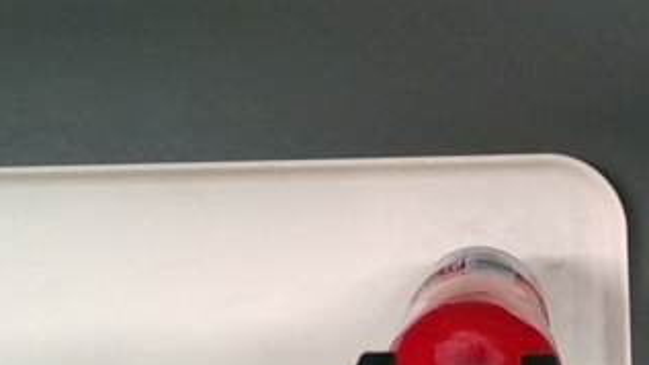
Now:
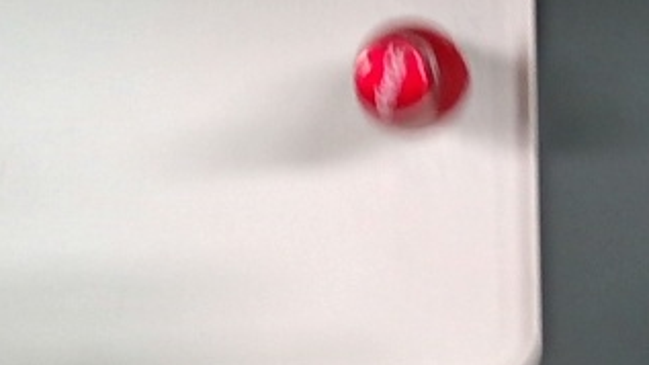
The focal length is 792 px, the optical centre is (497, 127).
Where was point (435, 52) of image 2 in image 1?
[498, 324]
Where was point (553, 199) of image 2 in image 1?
out of view
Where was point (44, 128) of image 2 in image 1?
out of view
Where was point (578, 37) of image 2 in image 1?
out of view
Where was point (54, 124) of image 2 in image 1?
out of view
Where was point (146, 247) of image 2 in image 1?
out of view
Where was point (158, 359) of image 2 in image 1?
out of view
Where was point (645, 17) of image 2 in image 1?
out of view
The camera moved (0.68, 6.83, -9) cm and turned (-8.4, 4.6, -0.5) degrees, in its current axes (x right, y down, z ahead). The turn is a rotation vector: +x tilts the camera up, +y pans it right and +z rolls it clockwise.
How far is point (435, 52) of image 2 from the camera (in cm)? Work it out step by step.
Match in image 1: (498, 324)
Lens distortion: small
Without the rotation = (498, 324) rotated by (8.4, -4.6, 0.5) degrees = (434, 204)
Disparity in y = 204 − 52 = 152 px
Pixels from centre = 204 − 127 = 77 px
Depth = (focal length × move down − pixels from centre × move ahead) / disparity = (792 × 6.83 − 77 × (-9)) / 152 = (5409.36 − (-693)) / 152 = 6102.36 / 152 = 40.1 cm
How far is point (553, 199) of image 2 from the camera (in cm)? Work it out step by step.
Match in image 1: out of view, so can't triangulate
Estimated depth ≈ 46.4 cm
